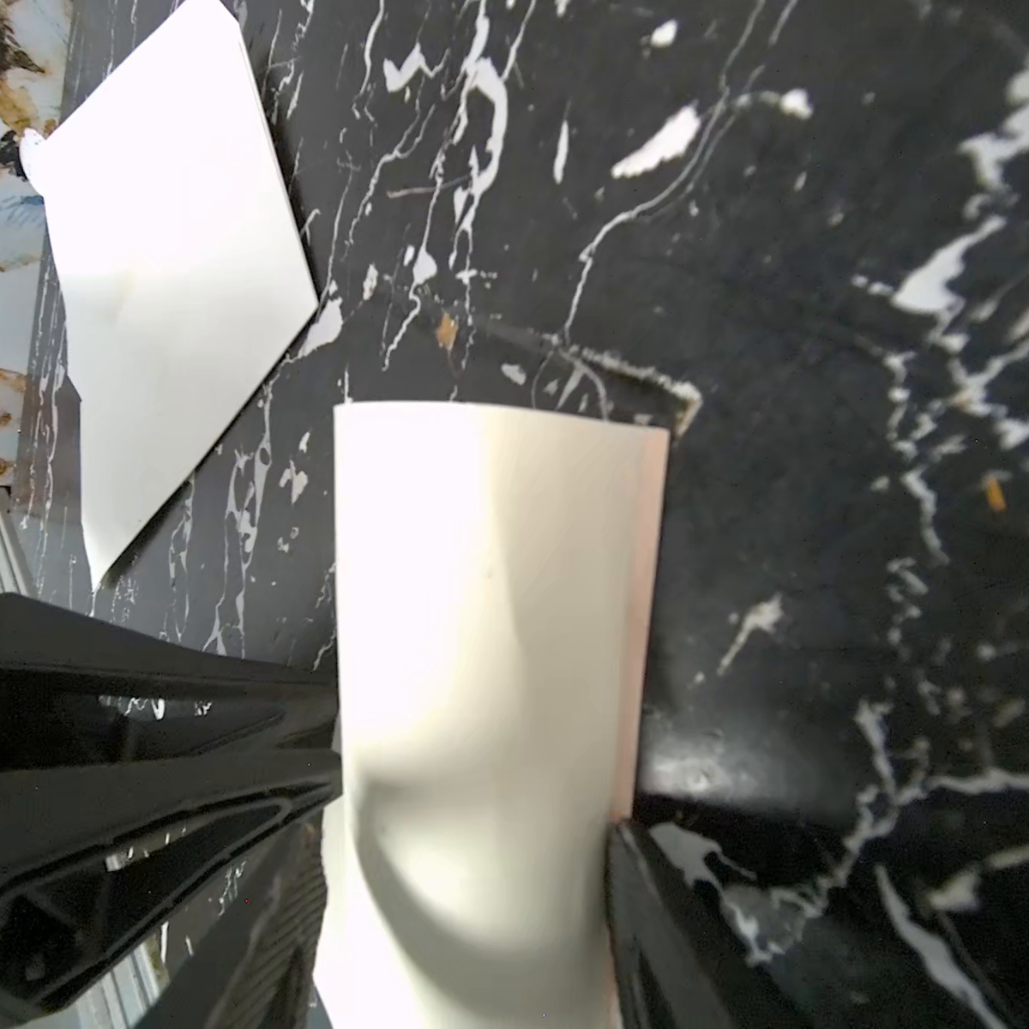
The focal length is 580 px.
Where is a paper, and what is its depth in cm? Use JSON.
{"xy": [500, 508], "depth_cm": 8.0}
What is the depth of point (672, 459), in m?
0.093
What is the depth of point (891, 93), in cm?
7.5
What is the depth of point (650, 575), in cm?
9.3
